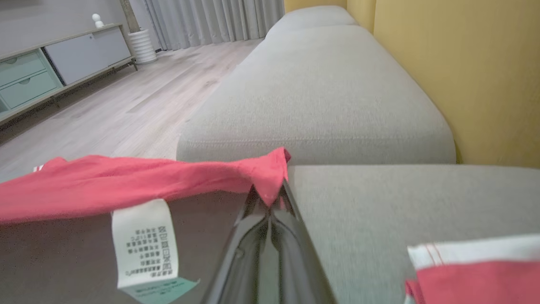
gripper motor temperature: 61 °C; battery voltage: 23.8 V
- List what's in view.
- Gripper, red fabric, white label, grey sofa, low cabinet, white pot, curtains, wood-look floor.
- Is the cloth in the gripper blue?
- No, it's red.
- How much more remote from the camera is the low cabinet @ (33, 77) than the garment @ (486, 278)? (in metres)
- 1.555 metres
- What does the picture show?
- A dark gripper holds a piece of red fabric with a care label over a grey sofa with a yellow back, in a room with a low cabinet and curtains.
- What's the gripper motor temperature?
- 61 °C
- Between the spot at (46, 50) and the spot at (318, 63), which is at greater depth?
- the spot at (46, 50)
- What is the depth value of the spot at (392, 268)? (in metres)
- 0.172 metres
